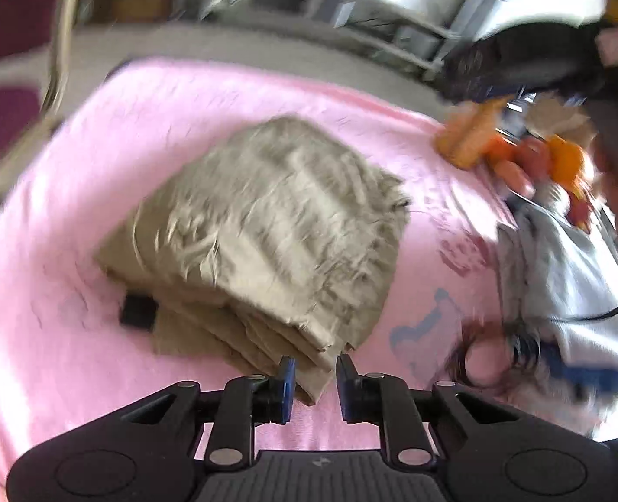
### Along the viewing direction, how far away is the surface at 476,227? (Unit: cm) Round it. Number only.
41

### How much distance lies between the surface at 553,325 and the surface at 140,45, point to point? (Unit: cm) Round it. Number only.
199

### Seen from the camera, which is farther off, the surface at 169,62 or the surface at 592,219?
surface at 592,219

### Where along the depth axis is the surface at 479,321, counting from the camera? (Unit: cm) Round it. Number only.
31

### By what amount is the surface at 140,45 deeper than the surface at 553,325? (Unit: cm) Round it. Number only.
108

### For this image, determine the depth of the surface at 105,91. (Unit: cm) Round it. Number only.
35

